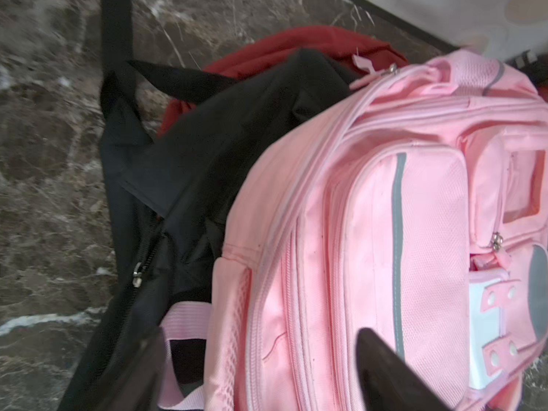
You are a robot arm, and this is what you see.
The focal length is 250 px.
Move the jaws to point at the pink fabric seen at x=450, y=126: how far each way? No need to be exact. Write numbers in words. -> right: fifteen centimetres / up: five centimetres
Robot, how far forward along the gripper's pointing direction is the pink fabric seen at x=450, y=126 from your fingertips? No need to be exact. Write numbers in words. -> thirteen centimetres
